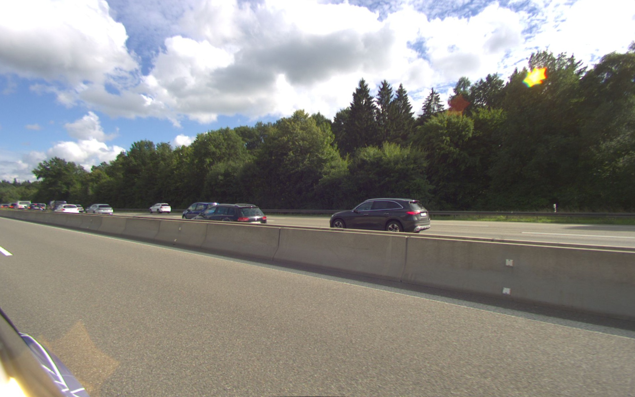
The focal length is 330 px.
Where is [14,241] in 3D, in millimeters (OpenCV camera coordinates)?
(-12615, 1806, 13940)

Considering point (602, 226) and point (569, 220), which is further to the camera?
point (569, 220)

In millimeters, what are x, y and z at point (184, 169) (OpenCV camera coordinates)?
(-28121, -5972, 72357)

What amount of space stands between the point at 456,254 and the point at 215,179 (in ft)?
187

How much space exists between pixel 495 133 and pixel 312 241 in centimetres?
4689

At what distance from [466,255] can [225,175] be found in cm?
5680

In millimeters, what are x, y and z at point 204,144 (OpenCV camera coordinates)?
(-20071, -9529, 61346)

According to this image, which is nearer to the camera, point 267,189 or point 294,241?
point 294,241

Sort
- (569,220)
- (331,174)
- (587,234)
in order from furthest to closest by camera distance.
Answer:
1. (331,174)
2. (569,220)
3. (587,234)

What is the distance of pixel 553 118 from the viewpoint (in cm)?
3859

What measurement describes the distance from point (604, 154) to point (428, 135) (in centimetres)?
1886

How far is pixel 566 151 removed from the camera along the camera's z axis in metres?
37.4

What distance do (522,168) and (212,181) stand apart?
4866 cm

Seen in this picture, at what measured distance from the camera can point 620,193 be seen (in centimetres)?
3149

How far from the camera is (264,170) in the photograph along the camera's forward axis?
2020 inches

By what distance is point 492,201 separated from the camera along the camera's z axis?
40.4 meters

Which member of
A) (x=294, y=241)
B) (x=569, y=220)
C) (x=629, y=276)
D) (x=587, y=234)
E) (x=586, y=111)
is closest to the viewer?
(x=629, y=276)

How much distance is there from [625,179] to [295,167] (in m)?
35.8

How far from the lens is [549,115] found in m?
37.7

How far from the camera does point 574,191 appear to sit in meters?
35.3

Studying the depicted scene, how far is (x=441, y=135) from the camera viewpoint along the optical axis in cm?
4462

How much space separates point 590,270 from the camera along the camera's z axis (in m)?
4.38
